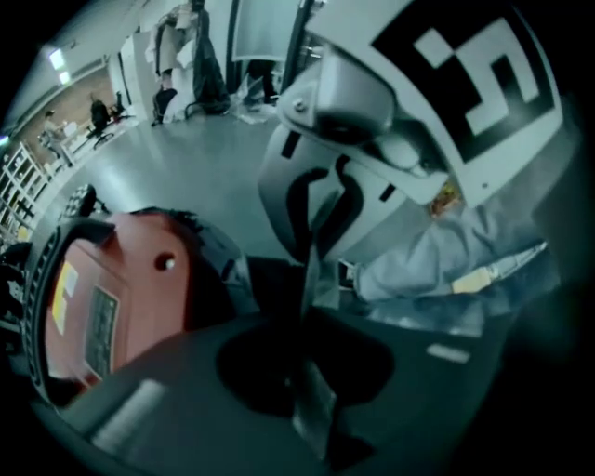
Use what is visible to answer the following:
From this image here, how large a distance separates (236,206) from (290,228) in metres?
0.595

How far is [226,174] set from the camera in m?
0.710

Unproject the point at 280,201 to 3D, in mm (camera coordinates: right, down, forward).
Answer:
(-13, -26, 100)

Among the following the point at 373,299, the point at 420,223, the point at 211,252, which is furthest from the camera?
the point at 420,223

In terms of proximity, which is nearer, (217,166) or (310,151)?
(310,151)

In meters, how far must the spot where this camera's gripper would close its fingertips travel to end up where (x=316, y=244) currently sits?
0.051

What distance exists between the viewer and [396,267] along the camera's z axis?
0.329 meters

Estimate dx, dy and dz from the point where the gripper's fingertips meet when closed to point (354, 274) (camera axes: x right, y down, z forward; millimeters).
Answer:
(172, 65, 313)

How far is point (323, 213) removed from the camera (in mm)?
134

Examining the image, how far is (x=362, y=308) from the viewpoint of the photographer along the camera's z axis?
1.357ft

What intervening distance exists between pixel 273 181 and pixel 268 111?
1.461m

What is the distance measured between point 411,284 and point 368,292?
0.131 meters

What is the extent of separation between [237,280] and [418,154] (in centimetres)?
12.9

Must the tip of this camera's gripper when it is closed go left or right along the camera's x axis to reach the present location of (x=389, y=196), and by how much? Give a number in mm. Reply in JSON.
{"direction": "right", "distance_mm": 56}

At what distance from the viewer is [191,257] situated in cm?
6.3

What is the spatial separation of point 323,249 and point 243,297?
0.244ft

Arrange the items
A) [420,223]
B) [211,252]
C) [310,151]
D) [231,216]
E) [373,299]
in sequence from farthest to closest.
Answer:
[420,223]
[231,216]
[373,299]
[211,252]
[310,151]

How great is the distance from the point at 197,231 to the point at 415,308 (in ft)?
1.588

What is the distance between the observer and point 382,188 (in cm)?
8.4

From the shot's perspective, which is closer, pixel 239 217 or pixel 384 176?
pixel 384 176

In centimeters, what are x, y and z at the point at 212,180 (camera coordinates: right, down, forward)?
(-47.1, -31.4, 67.5)

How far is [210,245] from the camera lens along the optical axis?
131mm

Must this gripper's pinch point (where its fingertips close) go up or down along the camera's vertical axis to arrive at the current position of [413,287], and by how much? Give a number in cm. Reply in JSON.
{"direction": "down", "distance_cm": 8.0}

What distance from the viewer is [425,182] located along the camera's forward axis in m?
0.071

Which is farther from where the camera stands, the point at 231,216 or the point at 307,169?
the point at 231,216

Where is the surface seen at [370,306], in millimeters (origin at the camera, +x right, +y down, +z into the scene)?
(237, 226, 405)

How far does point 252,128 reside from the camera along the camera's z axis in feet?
3.204
